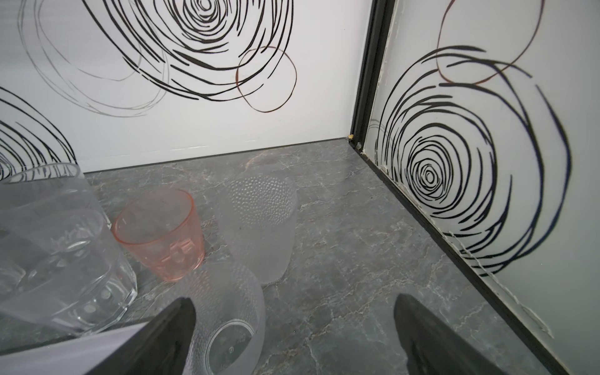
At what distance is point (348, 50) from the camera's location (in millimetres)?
425

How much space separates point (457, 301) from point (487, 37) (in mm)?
281

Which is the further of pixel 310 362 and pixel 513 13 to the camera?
pixel 513 13

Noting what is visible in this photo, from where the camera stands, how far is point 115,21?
0.335 metres

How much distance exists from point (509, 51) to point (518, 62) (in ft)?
0.051

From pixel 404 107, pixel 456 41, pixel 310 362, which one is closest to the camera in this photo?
pixel 310 362

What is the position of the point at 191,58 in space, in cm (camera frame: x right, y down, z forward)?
(-18.5, -21.7, 38.1)

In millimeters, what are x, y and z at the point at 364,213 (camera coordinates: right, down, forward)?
(106, 37, 317)

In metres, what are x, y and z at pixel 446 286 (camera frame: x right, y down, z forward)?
(0.170, 0.103, 0.232)

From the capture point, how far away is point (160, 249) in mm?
198

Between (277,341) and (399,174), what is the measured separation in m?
0.360

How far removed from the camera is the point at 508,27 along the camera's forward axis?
22.3 centimetres

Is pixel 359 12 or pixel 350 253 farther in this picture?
pixel 359 12

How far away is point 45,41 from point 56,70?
1.52 inches

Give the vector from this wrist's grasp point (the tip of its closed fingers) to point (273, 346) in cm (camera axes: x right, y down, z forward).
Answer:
(-1.9, 8.7, 9.9)

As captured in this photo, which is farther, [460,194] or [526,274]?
[460,194]

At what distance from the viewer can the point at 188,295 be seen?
0.538ft

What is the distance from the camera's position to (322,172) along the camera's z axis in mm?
398

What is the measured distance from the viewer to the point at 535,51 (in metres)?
0.205

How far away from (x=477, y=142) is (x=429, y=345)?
293 millimetres

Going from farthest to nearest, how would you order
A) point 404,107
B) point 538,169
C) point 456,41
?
1. point 404,107
2. point 456,41
3. point 538,169

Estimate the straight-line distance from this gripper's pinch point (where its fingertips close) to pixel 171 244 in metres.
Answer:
0.160

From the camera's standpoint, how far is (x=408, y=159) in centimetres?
39.2

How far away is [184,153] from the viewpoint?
46.8 cm

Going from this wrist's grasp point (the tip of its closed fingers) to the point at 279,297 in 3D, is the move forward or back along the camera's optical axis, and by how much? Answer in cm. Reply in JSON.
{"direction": "forward", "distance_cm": 13.2}

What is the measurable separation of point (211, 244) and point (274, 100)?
30.5cm

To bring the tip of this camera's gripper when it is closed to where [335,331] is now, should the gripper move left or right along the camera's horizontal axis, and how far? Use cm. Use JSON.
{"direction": "right", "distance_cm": 4.0}
